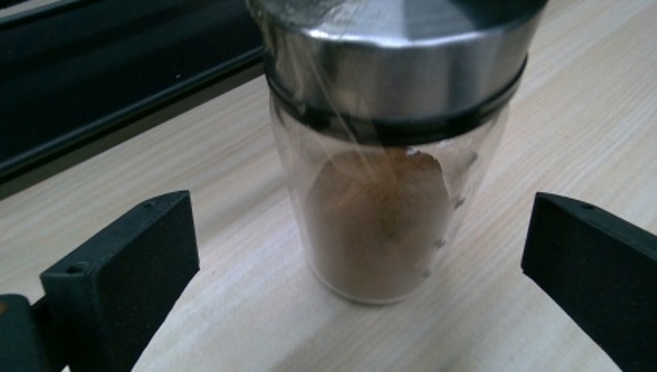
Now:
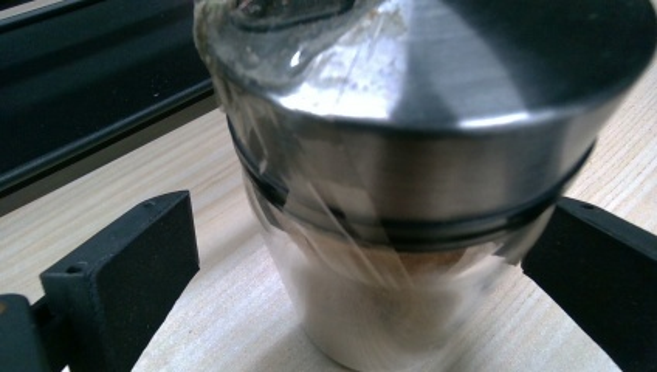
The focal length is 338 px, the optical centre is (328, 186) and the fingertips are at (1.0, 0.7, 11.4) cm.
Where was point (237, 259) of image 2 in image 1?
[253, 216]
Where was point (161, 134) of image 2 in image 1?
[183, 111]
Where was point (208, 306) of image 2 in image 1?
[228, 252]
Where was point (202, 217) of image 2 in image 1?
[219, 182]
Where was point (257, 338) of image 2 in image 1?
[271, 278]
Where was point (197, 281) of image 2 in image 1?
[218, 234]
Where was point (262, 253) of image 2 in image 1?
[274, 211]
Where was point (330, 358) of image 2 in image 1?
[333, 294]
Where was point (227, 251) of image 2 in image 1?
[243, 209]
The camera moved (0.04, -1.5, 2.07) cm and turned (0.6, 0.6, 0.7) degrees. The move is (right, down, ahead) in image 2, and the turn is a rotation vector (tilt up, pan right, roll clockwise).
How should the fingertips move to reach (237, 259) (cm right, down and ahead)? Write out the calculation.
In image 1: (253, 216)
Lens distortion: small
Without the rotation = (253, 216) rotated by (-0.6, -0.6, -0.7) degrees = (250, 221)
Disparity in y = 221 - 259 = -38 px
Pixels from centre = 221 - 186 = 35 px
Depth = (focal length * move down - pixels from centre * move ahead) / disparity = (338 * (-1.5) - 35 * 2.07) / (-38) = (-507 - 72.45) / (-38) = -579.45 / (-38) = 15.2 cm
Right of the camera = (x - centre x) * depth / focal length = (237 - 328) * 15.2 / 338 = -4.1 cm
Down from the camera = (y - centre y) * depth / focal length = (259 - 186) * 15.2 / 338 = 3.3 cm
From the fingertips = (right, down, depth) - fingertips = (-4.1, 3.3, 15.2) - (1.0, 0.7, 11.4) = (-5.1, 2.6, 3.8) cm
Between the fingers? no
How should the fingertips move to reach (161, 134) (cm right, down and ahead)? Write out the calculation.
In image 1: (183, 111)
Lens distortion: small
Without the rotation = (183, 111) rotated by (-0.6, -0.6, -0.7) degrees = (178, 116)
Disparity in y = 116 - 134 = -18 px
Pixels from centre = 116 - 186 = -70 px
Depth = (focal length * move down - pixels from centre * move ahead) / disparity = (338 * (-1.5) - (-70) * 2.07) / (-18) = (-507 - (-144.9)) / (-18) = -362.1 / (-18) = 20.1 cm
Right of the camera = (x - centre x) * depth / focal length = (161 - 328) * 20.1 / 338 = -9.9 cm
Down from the camera = (y - centre y) * depth / focal length = (134 - 186) * 20.1 / 338 = -3.1 cm
From the fingertips = (right, down, depth) - fingertips = (-9.9, -3.1, 20.1) - (1.0, 0.7, 11.4) = (-10.9, -3.8, 8.7) cm
Between the fingers? no
